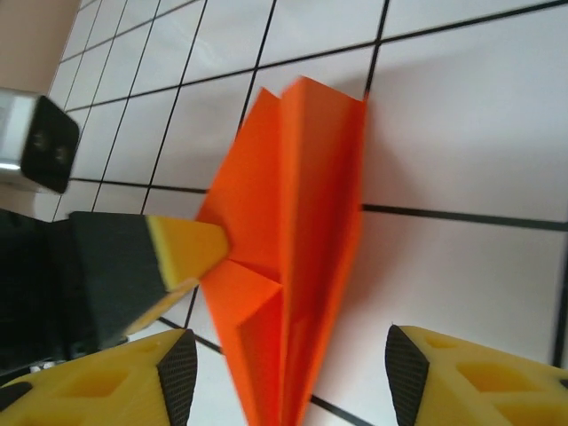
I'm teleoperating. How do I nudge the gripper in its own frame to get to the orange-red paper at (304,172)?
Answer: Right 0.006 meters, then up 0.023 meters, then forward 0.071 meters
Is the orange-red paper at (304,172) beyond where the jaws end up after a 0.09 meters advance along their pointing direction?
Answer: No
